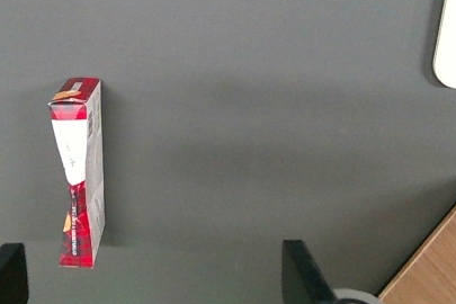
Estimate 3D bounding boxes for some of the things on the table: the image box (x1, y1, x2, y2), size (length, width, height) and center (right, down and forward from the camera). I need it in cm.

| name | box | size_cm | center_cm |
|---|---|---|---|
| red and white box | [50, 78, 105, 268] | [20.8, 4.5, 10.6] | [-17.5, 1.8, 52.4] |

